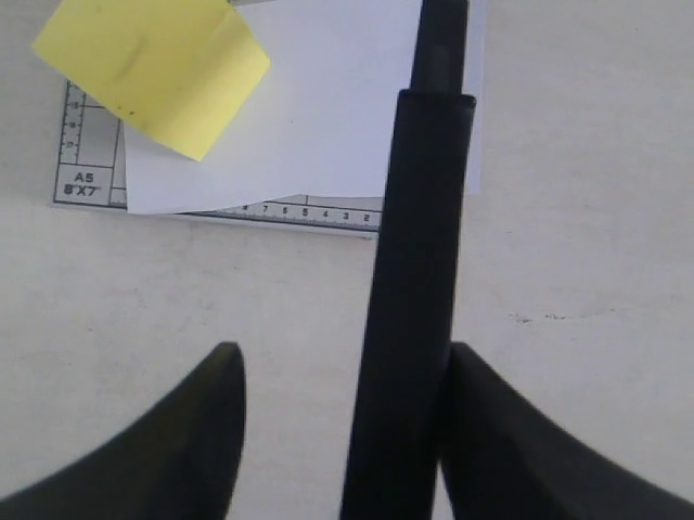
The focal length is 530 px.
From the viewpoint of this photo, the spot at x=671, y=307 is 11 in away.
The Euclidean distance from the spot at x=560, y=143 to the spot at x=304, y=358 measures 7 in.
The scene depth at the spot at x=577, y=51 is 11 in.
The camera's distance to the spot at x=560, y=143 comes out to 11 in.
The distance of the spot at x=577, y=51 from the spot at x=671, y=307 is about 5 in.
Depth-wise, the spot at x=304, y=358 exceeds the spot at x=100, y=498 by 9 in.
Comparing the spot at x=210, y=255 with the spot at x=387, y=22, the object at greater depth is the spot at x=210, y=255.
